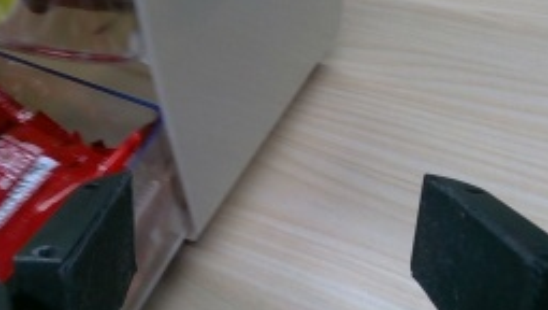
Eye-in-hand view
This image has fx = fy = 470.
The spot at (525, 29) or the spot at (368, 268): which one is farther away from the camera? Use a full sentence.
Of the spot at (525, 29) and the spot at (368, 268), the more distant from the viewpoint is the spot at (525, 29).
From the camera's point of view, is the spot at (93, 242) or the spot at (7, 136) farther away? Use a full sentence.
Between the spot at (7, 136) and the spot at (93, 242), the more distant from the lens is the spot at (7, 136).
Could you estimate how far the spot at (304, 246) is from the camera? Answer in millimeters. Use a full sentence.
Along the camera's viewing axis, the spot at (304, 246) is 203mm out.
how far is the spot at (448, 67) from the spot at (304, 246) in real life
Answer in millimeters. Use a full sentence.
A straight line from the spot at (304, 246) to the spot at (448, 67) would be 148mm long.
